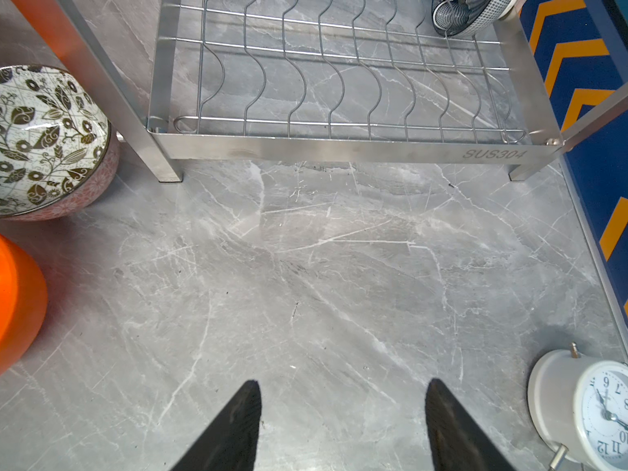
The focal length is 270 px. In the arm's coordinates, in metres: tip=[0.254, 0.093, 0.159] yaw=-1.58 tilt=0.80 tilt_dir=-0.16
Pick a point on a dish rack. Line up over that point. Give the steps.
Dish rack: pixel (291, 80)
Where the gripper would land: (319, 362)
Error right in the picture ≈ -0.043 m
Error up in the picture ≈ 0.281 m
Picture right, in the arm's axes = (cos(yaw), sin(yaw)) = (cos(-1.58), sin(-1.58)) = (-0.009, -1.000)
Picture up, in the arm's axes = (-sin(yaw), cos(yaw)) = (1.000, -0.009)
Move = error right × picture right + error up × picture up = -0.043 × (-0.009, -1.000) + 0.281 × (1.000, -0.009) = (0.281, 0.040) m
Target = tip + move = (0.254, 0.093) + (0.281, 0.040) = (0.535, 0.133) m
Length of the move = √(0.281² + 0.040²) = 0.284 m
Already lined up (within 0.02 m)? 0.284 ≥ 0.02, so no
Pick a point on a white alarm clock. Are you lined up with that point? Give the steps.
White alarm clock: pixel (593, 404)
Where the gripper would land: (319, 362)
Error right in the picture ≈ 0.223 m
Error up in the picture ≈ -0.028 m
Picture right, in the arm's axes = (cos(yaw), sin(yaw)) = (cos(-1.58), sin(-1.58)) = (-0.009, -1.000)
Picture up, in the arm's axes = (-sin(yaw), cos(yaw)) = (1.000, -0.009)
Move = error right × picture right + error up × picture up = 0.223 × (-0.009, -1.000) + (-0.028) × (1.000, -0.009) = (-0.030, -0.223) m
Target = tip + move = (0.254, 0.093) + (-0.030, -0.223) = (0.224, -0.130) m
Length of the move = √((-0.030)² + (-0.223)²) = 0.225 m
Lined up (within 0.02 m)? 0.225 ≥ 0.02, so no
